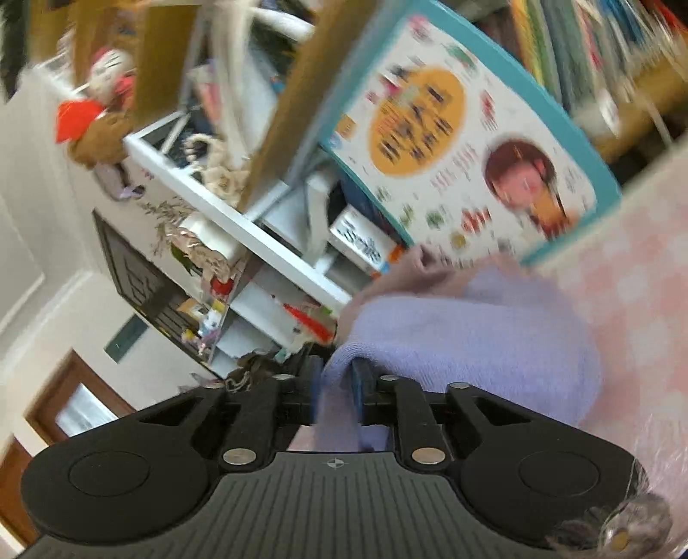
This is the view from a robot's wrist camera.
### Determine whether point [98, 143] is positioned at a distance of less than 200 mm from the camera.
no

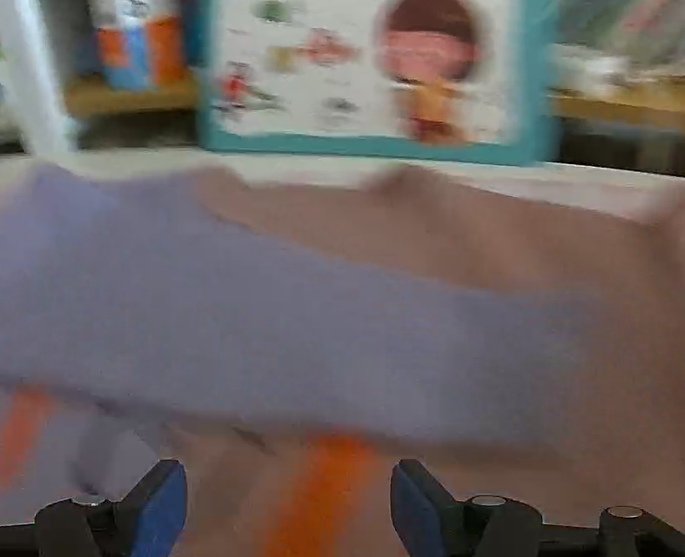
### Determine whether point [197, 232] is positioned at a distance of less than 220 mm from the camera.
no

